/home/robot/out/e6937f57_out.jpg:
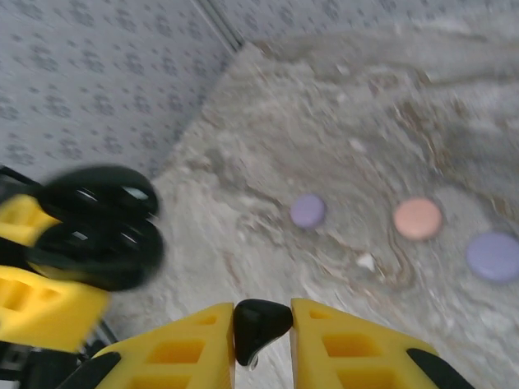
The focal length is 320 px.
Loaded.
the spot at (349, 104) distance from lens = 52.7 cm.
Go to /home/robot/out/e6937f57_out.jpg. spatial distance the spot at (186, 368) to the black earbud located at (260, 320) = 2.9 cm.
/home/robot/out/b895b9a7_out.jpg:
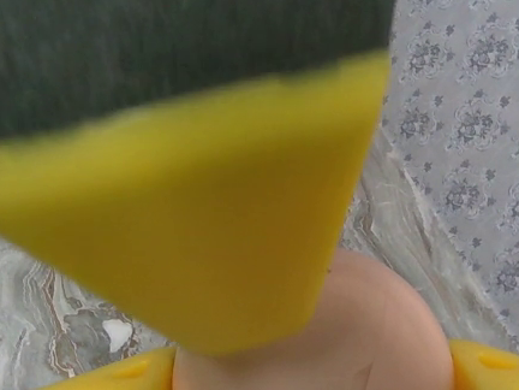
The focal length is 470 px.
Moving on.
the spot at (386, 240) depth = 50.6 cm.
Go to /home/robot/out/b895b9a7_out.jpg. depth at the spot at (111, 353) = 31.2 cm.
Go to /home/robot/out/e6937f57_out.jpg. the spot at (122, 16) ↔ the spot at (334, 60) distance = 45.4 cm.
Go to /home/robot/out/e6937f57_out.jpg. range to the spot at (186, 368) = 5.9 cm.
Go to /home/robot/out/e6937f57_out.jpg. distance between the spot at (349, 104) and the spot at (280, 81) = 18.7 cm.
